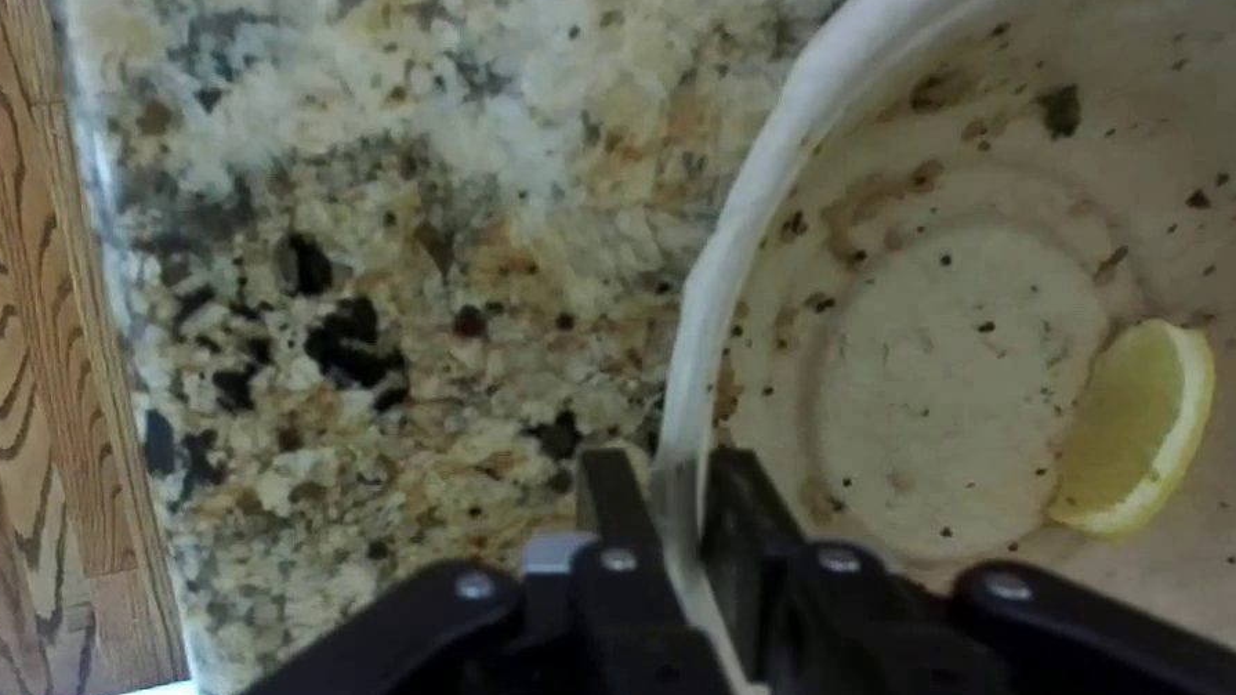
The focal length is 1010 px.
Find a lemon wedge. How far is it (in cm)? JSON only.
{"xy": [1137, 431], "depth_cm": 24.2}
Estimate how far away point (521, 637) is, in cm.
12.1
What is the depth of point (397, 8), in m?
0.20
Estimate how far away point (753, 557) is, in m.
0.14
